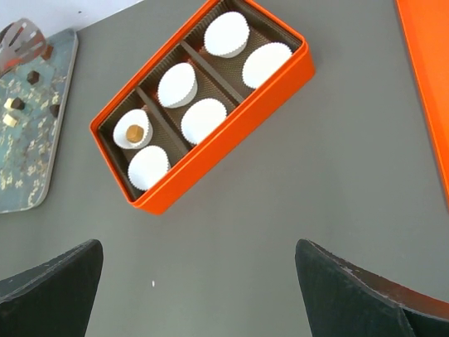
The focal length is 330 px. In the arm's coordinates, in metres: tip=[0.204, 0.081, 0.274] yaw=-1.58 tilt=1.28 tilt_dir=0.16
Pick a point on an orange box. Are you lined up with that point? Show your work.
Orange box: at (219, 80)
Where the gripper would land if lowered straight down: (310, 292)
Offset right in the image ≈ -0.085 m
Offset up in the image ≈ 0.291 m
Image right, in the arm's axes = (cos(yaw), sin(yaw)) = (cos(-1.58), sin(-1.58)) = (-0.009, -1.000)
Image up, in the arm's axes = (-sin(yaw), cos(yaw)) = (1.000, -0.009)
Move = offset right × image right + offset up × image up = -0.085 × (-0.009, -1.000) + 0.291 × (1.000, -0.009) = (0.292, 0.082) m
New position = tip + move = (0.204, 0.081) + (0.292, 0.082) = (0.496, 0.163) m
Length of the move = √(0.292² + 0.082²) = 0.303 m
Lined up (within 0.02 m)? 0.303 ≥ 0.02, so no
